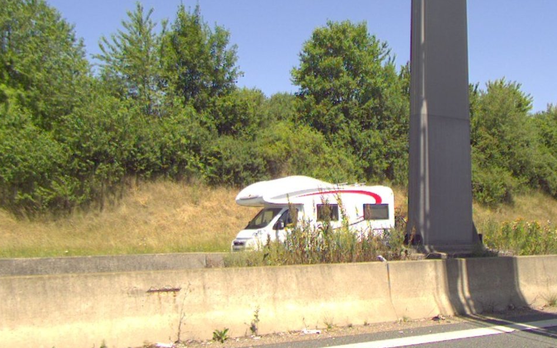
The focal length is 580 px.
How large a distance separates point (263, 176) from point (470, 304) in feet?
98.9

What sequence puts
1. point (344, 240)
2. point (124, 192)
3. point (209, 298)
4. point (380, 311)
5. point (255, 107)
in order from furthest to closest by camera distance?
point (255, 107) → point (124, 192) → point (344, 240) → point (380, 311) → point (209, 298)

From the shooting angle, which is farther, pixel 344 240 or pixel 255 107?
pixel 255 107

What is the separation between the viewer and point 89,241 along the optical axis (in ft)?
88.1

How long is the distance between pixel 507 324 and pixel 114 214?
25.2 m

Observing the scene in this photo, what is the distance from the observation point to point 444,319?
749 cm

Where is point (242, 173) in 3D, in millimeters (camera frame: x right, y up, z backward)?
(-2330, 33, -37136)

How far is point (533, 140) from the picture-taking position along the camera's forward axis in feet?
177

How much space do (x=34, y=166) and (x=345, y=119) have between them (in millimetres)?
23489

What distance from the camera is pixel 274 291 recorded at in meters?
6.88

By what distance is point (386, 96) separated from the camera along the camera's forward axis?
152 feet

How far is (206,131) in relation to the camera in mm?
36579

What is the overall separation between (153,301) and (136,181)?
28.2m

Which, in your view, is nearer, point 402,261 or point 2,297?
point 2,297

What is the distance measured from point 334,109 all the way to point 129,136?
17.0 meters

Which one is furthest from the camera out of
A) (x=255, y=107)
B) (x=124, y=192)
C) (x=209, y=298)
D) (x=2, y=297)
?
(x=255, y=107)

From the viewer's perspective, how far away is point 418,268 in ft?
26.3

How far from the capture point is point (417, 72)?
9.25 m

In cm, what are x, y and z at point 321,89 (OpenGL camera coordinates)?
(333, 625, -4520)

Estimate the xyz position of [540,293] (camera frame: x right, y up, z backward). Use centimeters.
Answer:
(418, -183, -904)

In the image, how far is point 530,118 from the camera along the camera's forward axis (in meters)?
56.1

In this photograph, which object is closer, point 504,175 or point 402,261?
point 402,261

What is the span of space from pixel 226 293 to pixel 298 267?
3.33 feet
